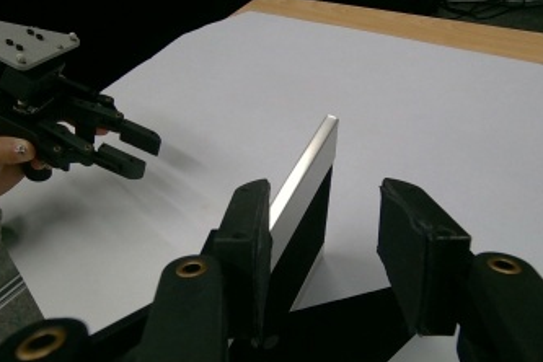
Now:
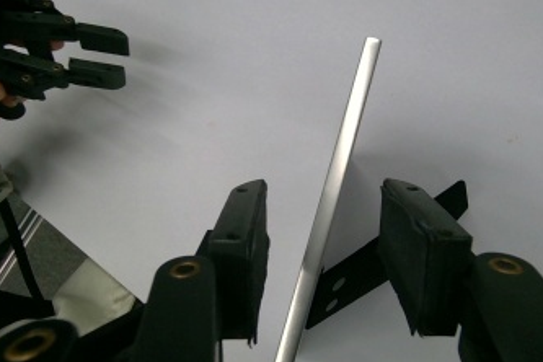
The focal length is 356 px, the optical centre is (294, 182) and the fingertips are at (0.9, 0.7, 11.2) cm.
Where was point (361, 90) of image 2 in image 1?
[318, 142]
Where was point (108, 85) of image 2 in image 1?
[126, 174]
